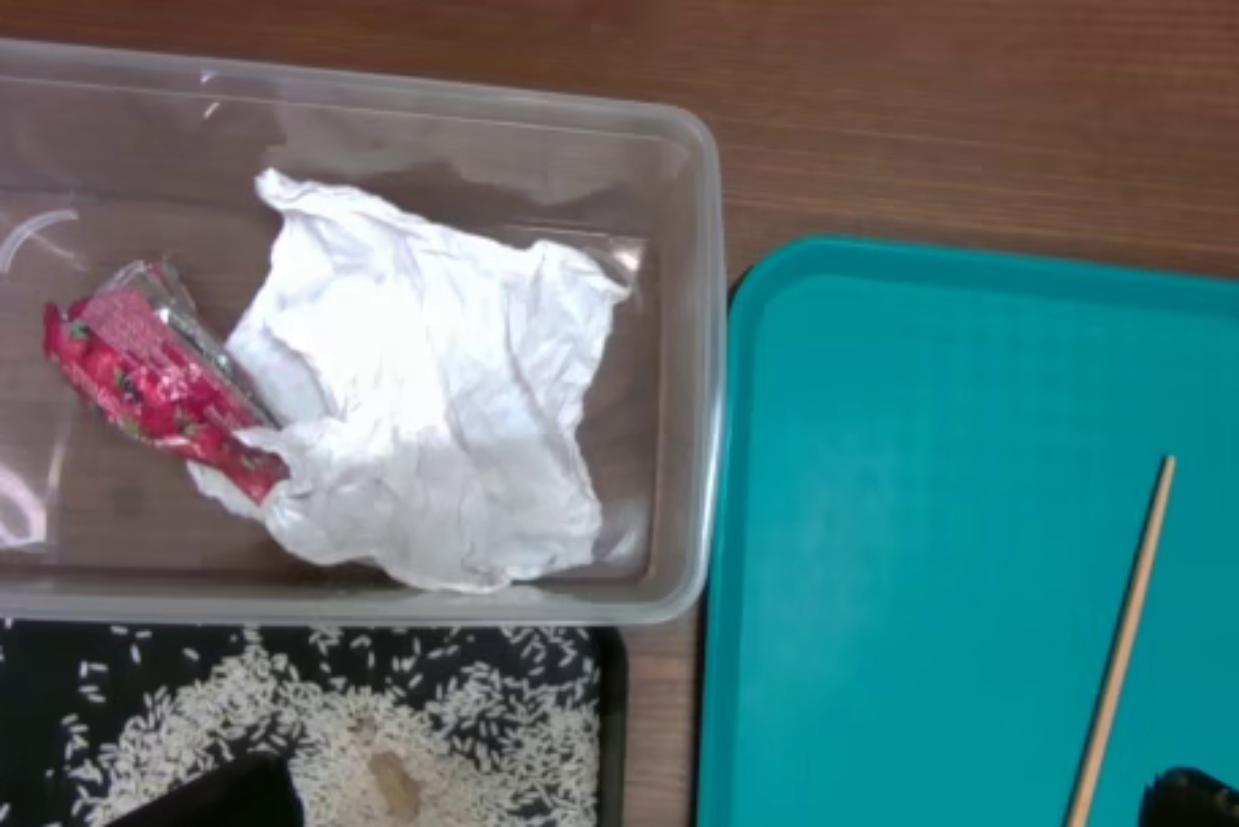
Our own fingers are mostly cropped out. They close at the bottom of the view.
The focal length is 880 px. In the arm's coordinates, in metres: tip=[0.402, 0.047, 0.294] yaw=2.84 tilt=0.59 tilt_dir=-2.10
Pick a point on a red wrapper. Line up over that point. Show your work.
Red wrapper: at (134, 351)
Spot straight below the gripper: (619, 645)
Gap right in the picture ≈ -0.193 m
Gap up in the picture ≈ 0.116 m
Picture right, in the arm's axes = (cos(yaw), sin(yaw)) = (cos(2.84), sin(2.84)) = (-0.955, 0.297)
Picture up, in the arm's axes = (-sin(yaw), cos(yaw)) = (-0.297, -0.955)
Move = gap right * picture right + gap up * picture up = -0.193 * (-0.955, 0.297) + 0.116 * (-0.297, -0.955) = (0.150, -0.168) m
New position = tip + move = (0.402, 0.047) + (0.150, -0.168) = (0.552, -0.121) m
Length of the move = sqrt(0.150^2 + (-0.168)^2) = 0.225 m
Lined up before moving (within 0.02 m)? 0.225 >= 0.02, so no
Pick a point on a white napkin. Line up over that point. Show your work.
White napkin: at (416, 340)
Spot straight below the gripper: (619, 645)
Gap right in the picture ≈ -0.089 m
Gap up in the picture ≈ 0.129 m
Picture right, in the arm's axes = (cos(yaw), sin(yaw)) = (cos(2.84), sin(2.84)) = (-0.955, 0.297)
Picture up, in the arm's axes = (-sin(yaw), cos(yaw)) = (-0.297, -0.955)
Move = gap right * picture right + gap up * picture up = -0.089 * (-0.955, 0.297) + 0.129 * (-0.297, -0.955) = (0.047, -0.150) m
New position = tip + move = (0.402, 0.047) + (0.047, -0.150) = (0.449, -0.103) m
Length of the move = sqrt(0.047^2 + (-0.150)^2) = 0.157 m
Lined up before moving (within 0.02 m)? 0.157 >= 0.02, so no
